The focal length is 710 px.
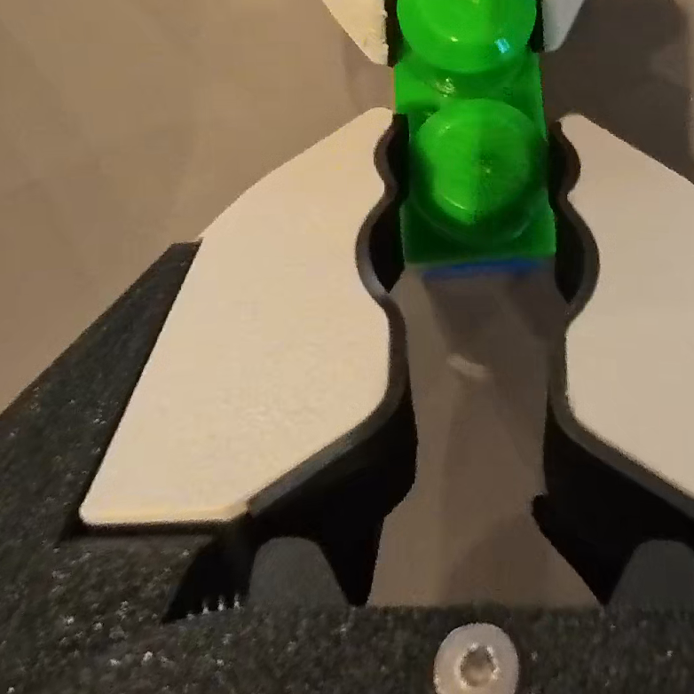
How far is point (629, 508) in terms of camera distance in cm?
6.9

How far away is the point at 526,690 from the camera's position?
53mm

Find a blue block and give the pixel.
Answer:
(475, 272)

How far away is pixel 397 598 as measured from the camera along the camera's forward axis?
0.681ft

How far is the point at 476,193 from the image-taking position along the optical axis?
123 mm

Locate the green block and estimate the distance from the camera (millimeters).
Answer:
(470,156), 122 millimeters

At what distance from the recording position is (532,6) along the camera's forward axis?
0.121 metres
